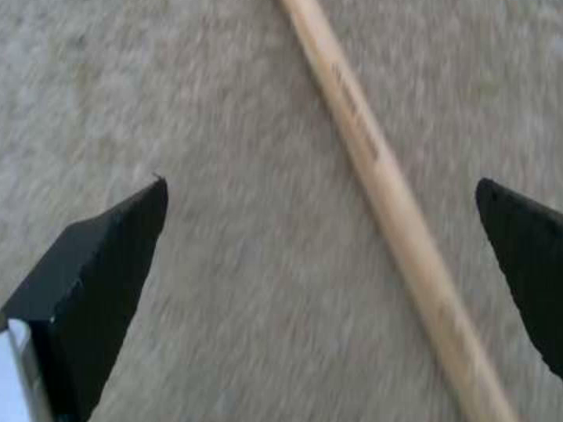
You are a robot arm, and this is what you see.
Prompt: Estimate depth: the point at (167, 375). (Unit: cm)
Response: 14.3 centimeters.

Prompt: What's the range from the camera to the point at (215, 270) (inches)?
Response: 5.7 inches.

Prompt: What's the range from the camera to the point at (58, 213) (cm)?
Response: 15.6 centimeters.

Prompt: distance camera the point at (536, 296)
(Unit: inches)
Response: 3.7 inches.

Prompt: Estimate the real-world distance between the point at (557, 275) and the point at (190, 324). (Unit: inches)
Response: 4.6 inches.

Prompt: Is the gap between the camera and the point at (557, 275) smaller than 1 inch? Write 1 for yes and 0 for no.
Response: 0

